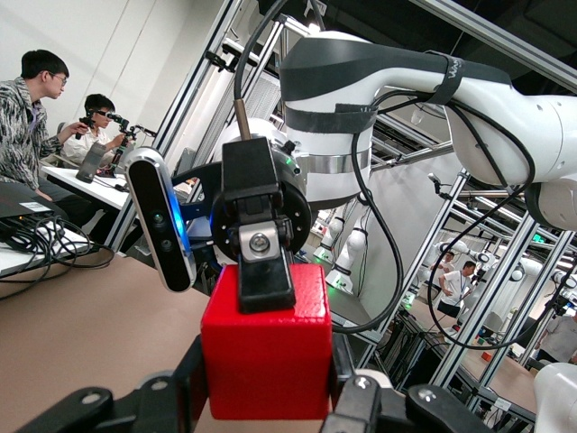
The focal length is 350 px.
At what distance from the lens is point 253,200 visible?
15.3cm

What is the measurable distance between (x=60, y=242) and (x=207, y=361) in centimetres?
104.0

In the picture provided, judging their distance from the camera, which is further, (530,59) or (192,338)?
(530,59)

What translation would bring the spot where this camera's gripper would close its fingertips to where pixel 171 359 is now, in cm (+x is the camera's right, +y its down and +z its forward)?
(-24.2, 23.2, 57.0)

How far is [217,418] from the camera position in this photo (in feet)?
0.46

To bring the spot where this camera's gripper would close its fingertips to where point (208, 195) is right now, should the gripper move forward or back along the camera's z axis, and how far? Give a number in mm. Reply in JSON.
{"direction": "forward", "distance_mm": 61}

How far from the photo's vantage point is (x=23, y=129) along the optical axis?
6.385 feet

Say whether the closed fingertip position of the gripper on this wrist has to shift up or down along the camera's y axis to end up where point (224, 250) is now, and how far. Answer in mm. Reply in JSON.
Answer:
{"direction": "up", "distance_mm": 47}

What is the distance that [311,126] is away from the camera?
1.168 ft

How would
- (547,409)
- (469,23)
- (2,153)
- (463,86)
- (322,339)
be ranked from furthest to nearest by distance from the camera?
(2,153)
(469,23)
(547,409)
(463,86)
(322,339)

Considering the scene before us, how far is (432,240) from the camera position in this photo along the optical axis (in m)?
1.97

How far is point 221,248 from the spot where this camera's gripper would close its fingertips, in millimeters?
57

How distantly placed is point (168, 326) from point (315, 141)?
0.68 metres

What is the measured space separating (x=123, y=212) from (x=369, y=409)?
113.0 centimetres

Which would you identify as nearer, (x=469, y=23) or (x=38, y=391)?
(x=38, y=391)

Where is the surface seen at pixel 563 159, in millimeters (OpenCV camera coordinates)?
(325, -73, 413)

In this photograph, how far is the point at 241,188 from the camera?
0.15 metres

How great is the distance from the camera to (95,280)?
34.89 inches

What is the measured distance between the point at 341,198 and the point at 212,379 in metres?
0.28

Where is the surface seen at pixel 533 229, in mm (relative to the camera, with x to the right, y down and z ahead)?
(813, 31, 1164)

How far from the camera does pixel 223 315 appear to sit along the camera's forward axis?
13.2 centimetres

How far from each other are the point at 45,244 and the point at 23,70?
1.61 metres

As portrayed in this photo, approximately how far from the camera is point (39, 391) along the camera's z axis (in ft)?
1.67

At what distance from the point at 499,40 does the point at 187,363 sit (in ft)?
4.51

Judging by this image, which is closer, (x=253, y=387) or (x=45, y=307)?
(x=253, y=387)

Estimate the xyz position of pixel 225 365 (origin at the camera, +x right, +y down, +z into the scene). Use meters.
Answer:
(-0.025, 0.056, 0.133)

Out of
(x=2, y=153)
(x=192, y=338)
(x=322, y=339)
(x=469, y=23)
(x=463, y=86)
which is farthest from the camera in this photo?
(x=2, y=153)
